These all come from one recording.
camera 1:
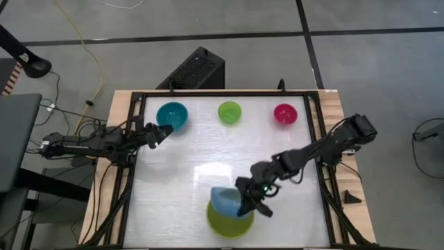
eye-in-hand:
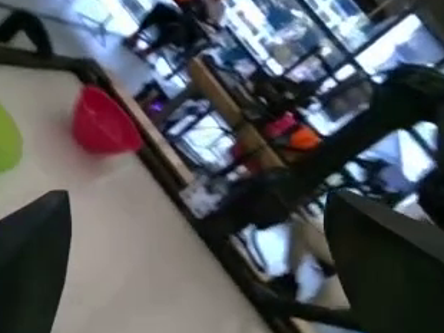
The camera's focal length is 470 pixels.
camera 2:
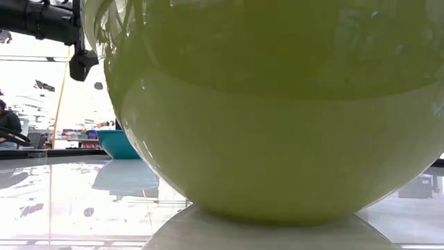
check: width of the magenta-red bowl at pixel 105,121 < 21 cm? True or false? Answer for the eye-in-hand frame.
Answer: true
